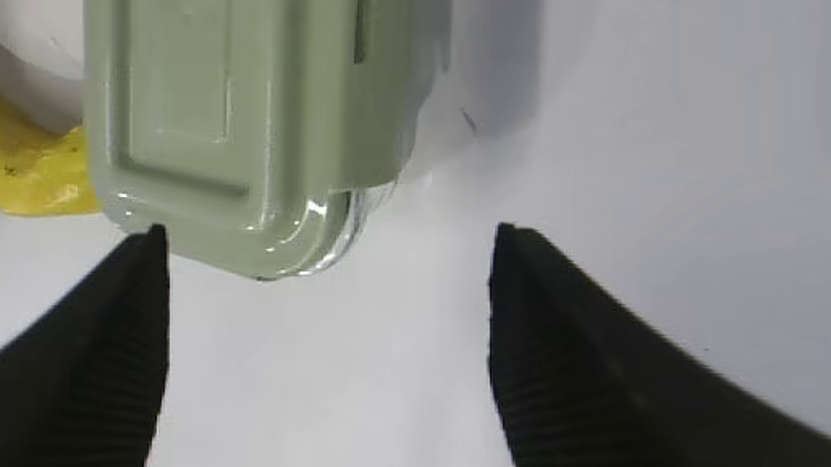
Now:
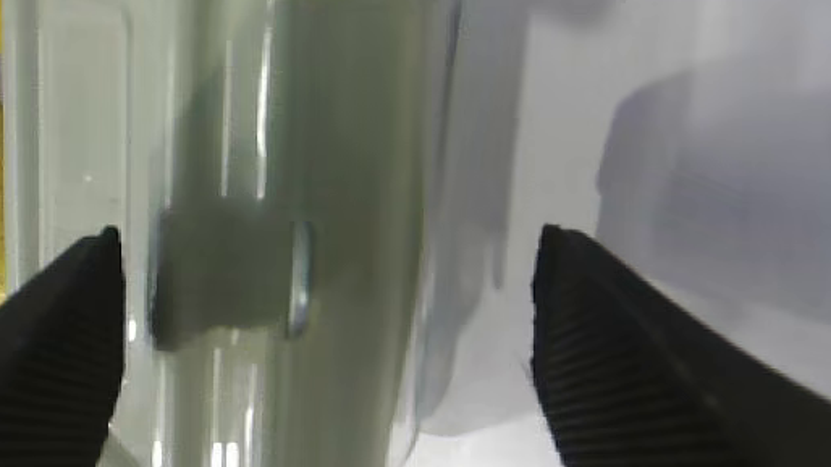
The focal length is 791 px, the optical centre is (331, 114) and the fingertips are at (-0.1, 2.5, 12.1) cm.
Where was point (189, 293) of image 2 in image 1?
[291, 49]
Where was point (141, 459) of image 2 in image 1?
[249, 182]
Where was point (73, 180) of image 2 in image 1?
[172, 17]
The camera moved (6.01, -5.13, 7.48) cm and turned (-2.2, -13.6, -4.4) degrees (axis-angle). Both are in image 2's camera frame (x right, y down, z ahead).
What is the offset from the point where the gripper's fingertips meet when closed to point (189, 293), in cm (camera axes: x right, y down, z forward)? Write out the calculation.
Same point in image 1: (291, 49)
Lens distortion: small
Corrected for the turn = (291, 49) rotated by (2.2, 13.6, 4.4) degrees = (487, 21)
Shift in x = 487 - 189 = 298 px
Pixels from centre = 487 - 331 = 156 px
Depth = (focal length * move right - pixels from centre * move ahead) / shift = (791 * 6.01 - 156 * 7.48) / 298 = (4753.91 - 1166.88) / 298 = 3587.03 / 298 = 12.0 cm
Right of the camera = (x - centre x) * depth / focal length = (189 - 331) * 12.0 / 791 = -2.2 cm
Down from the camera = (y - centre y) * depth / focal length = (293 - 114) * 12.0 / 791 = 2.7 cm
Offset = (right, down, depth) - fingertips = (-2.2, 2.7, 12.0) - (-0.1, 2.5, 12.1) = (-2.1, 0.2, -0.1) cm
Is that point where the fingertips would close? maybe
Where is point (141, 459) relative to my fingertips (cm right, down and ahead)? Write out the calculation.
Same point in image 1: (249, 182)
Lens distortion: small
Corrected for the turn = (249, 182) rotated by (2.2, 13.6, 4.4) degrees = (434, 152)
Shift in y = 152 - 459 = -307 px
Pixels from centre = 152 - 114 = 38 px
Depth = (focal length * move down - pixels from centre * move ahead) / shift = (791 * (-5.13) - 38 * 7.48) / (-307) = (-4057.83 - 284.24) / (-307) = -4342.07 / (-307) = 14.1 cm
Right of the camera = (x - centre x) * depth / focal length = (141 - 331) * 14.1 / 791 = -3.4 cm
Down from the camera = (y - centre y) * depth / focal length = (459 - 114) * 14.1 / 791 = 6.1 cm
Offset = (right, down, depth) - fingertips = (-3.4, 6.1, 14.1) - (-0.1, 2.5, 12.1) = (-3.3, 3.6, 2.0) cm
Is that point where the fingertips would close? no
